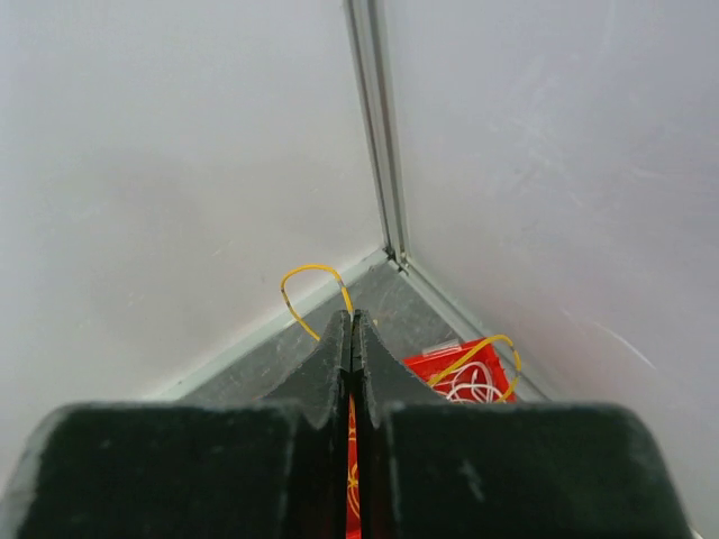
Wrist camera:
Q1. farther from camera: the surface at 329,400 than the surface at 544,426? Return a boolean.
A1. True

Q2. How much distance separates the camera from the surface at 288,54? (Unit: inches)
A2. 17.5 in.

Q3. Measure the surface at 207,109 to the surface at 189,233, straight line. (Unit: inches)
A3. 5.7 in.

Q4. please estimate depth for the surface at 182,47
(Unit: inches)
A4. 15.2 in.

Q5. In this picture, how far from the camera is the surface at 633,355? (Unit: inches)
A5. 15.9 in.

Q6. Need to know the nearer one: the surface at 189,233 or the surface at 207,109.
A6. The surface at 207,109.

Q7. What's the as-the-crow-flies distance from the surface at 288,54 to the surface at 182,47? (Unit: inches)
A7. 4.1 in.

